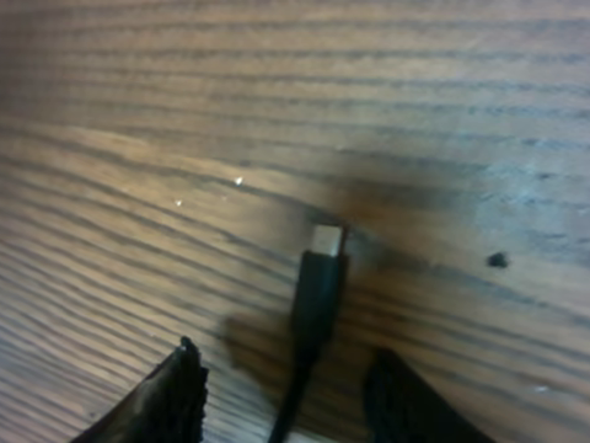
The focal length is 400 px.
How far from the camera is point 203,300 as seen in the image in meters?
0.11

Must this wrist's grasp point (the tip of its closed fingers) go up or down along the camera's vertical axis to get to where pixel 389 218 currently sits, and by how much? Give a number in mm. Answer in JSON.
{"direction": "up", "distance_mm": 35}

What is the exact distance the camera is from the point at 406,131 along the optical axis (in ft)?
0.32

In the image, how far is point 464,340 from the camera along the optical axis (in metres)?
0.09

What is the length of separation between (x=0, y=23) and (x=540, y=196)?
0.581 feet

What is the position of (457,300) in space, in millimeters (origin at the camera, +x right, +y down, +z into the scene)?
(38, 19, 94)

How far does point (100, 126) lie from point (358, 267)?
0.09 metres

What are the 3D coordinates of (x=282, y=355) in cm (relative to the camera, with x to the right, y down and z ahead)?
(-0.3, 3.5, 10.5)

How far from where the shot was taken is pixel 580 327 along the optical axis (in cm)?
8.7

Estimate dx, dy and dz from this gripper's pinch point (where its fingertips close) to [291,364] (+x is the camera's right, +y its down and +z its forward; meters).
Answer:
(-0.001, 0.003, 0.009)

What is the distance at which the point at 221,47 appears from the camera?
0.372 feet

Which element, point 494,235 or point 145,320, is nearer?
point 494,235

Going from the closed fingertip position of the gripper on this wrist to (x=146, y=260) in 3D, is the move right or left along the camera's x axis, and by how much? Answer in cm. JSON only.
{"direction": "left", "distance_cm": 4.4}

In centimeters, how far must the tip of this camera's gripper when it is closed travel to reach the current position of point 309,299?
1.6

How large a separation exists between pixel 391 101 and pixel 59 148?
10.4 cm

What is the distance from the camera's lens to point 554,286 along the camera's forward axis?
8.8cm

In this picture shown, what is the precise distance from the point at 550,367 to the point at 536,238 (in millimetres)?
29

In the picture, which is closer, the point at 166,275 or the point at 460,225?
the point at 460,225

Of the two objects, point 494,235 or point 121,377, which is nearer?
point 494,235

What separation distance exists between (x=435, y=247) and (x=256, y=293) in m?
0.05

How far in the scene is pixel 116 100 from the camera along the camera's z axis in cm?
12.3

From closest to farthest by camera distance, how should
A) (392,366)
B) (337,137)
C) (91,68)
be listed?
(392,366)
(337,137)
(91,68)

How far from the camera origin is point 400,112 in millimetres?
99

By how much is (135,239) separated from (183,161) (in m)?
0.03

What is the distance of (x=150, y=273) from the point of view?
0.383 feet

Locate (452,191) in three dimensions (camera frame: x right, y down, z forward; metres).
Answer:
(0.038, -0.007, 0.095)

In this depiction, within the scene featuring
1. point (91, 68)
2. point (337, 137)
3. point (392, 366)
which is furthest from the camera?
point (91, 68)
